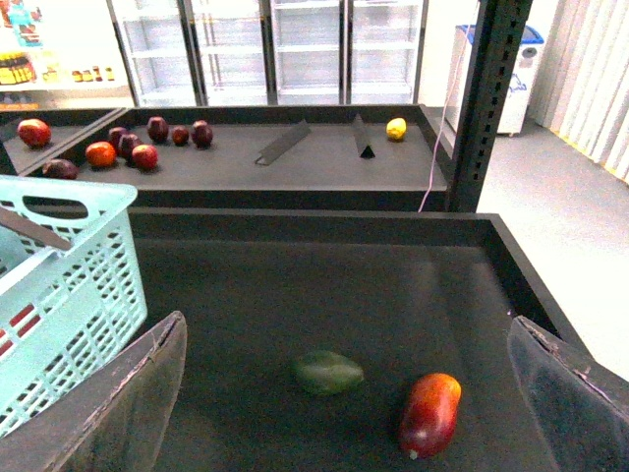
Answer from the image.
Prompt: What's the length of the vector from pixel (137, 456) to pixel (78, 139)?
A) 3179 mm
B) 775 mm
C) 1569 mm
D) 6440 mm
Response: C) 1569 mm

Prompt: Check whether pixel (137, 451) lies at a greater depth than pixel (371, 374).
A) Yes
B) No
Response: B) No

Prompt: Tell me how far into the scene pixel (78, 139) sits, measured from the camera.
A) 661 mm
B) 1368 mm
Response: B) 1368 mm

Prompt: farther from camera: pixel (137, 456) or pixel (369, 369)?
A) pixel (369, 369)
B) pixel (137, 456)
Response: A) pixel (369, 369)

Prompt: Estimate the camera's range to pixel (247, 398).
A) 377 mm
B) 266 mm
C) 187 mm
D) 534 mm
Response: D) 534 mm

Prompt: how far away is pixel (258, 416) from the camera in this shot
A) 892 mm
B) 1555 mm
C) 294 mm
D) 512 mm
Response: D) 512 mm

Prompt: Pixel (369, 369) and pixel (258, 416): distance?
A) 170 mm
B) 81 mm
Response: A) 170 mm

